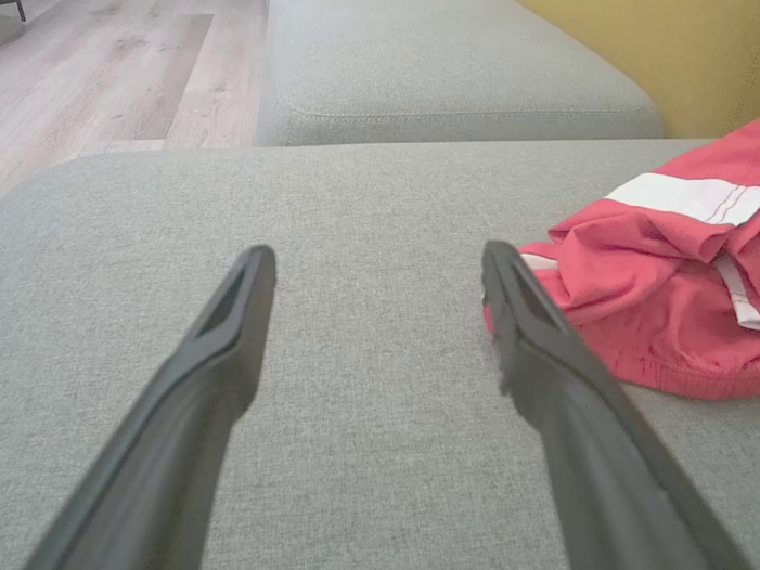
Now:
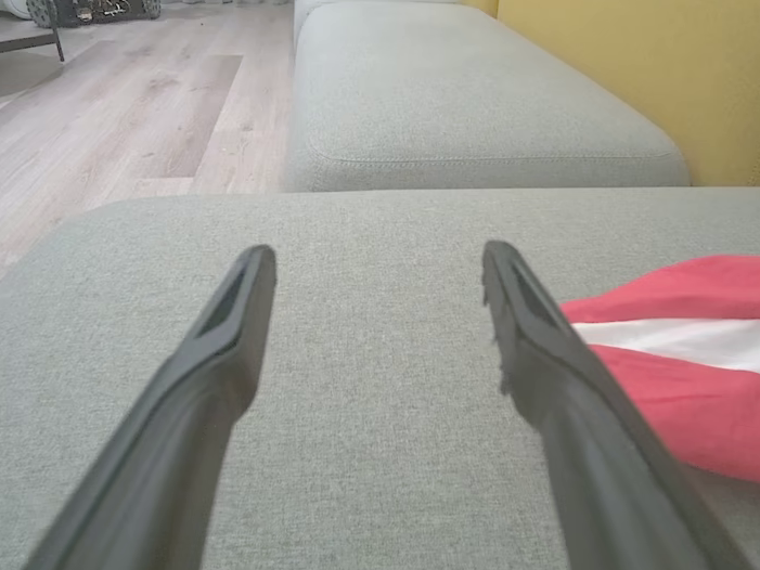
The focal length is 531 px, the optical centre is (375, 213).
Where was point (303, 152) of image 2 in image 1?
[275, 107]
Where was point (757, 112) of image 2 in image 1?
[731, 65]
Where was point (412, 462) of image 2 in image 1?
[386, 404]
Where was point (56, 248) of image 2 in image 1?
[18, 204]
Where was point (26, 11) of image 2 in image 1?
out of view
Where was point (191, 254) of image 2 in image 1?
[159, 207]
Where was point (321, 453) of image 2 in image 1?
[294, 398]
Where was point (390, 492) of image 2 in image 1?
[364, 433]
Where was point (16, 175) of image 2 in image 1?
out of view
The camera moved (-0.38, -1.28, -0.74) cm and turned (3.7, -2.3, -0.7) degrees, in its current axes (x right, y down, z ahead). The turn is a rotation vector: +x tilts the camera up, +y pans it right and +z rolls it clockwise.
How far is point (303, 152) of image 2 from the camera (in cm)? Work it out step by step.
Match in image 1: (275, 107)
Lens distortion: small
With the camera's turn undone = (275, 107) rotated by (-3.7, 2.3, 0.7) degrees = (299, 142)
Disparity in y = 142 - 152 = -10 px
Pixels from centre = 142 - 213 = -71 px
Depth = (focal length * move down - pixels from centre * move ahead) / disparity = (531 * (-1.28) - (-71) * (-0.74)) / (-10) = (-679.68 - 52.54) / (-10) = -732.22 / (-10) = 73.2 cm
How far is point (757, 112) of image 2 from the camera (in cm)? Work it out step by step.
Match in image 1: (731, 65)
Lens distortion: too large to triangulate
Depth ~ 68.0 cm
